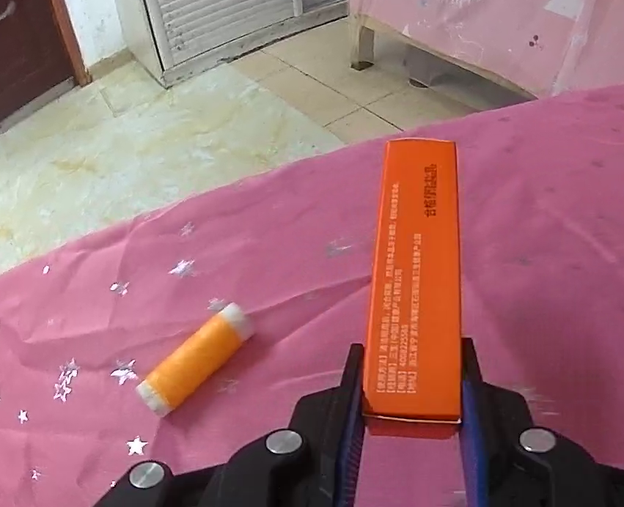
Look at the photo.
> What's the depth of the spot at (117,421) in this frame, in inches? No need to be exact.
Roughly 7 in
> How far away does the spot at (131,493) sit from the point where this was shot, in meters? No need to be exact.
Roughly 0.07 m
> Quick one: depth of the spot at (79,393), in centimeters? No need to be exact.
Roughly 19 cm
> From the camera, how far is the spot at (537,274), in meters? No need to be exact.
Roughly 0.20 m
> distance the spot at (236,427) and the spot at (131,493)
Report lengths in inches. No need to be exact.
Roughly 4 in
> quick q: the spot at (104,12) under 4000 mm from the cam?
Yes
